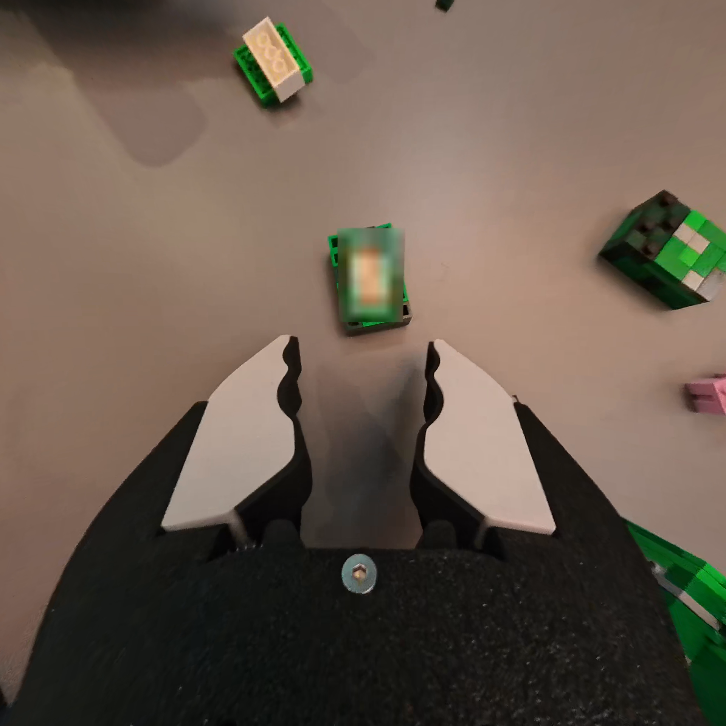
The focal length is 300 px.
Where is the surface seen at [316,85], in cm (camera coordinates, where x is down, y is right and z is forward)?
(-15.6, -2.6, 17.1)

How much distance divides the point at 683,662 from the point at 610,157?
0.21 meters

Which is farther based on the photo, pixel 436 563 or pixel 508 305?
pixel 508 305

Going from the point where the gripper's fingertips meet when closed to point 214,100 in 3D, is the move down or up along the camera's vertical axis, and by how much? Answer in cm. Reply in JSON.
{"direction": "up", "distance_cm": 13.9}

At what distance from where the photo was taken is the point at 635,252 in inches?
5.75

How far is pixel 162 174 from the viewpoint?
0.17 m

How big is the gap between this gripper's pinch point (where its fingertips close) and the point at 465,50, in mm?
177

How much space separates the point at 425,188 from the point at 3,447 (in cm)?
26.6

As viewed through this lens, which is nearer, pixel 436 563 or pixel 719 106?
pixel 436 563

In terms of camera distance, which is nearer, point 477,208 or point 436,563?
point 436,563

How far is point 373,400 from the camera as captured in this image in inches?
6.31

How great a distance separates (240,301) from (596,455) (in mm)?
203

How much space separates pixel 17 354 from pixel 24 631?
14.3 centimetres

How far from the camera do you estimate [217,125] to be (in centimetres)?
17.1

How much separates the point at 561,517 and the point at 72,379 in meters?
0.22

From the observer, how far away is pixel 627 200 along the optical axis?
6.42 inches

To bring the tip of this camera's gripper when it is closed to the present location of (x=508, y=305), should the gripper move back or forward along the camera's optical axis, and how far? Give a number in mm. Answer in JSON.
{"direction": "forward", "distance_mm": 18}

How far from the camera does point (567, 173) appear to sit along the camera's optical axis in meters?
0.17

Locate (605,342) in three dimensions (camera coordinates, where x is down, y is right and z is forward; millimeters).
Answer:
(-11, 126, 159)

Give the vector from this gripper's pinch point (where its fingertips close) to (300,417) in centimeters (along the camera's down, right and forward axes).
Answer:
(3.8, -3.3, 1.7)

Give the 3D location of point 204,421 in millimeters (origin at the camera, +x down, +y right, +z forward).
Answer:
(16, -43, 83)

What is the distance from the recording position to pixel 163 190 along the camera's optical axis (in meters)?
0.17

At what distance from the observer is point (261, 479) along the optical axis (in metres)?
0.07

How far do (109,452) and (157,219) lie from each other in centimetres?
12.9

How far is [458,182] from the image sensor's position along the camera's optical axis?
0.546ft
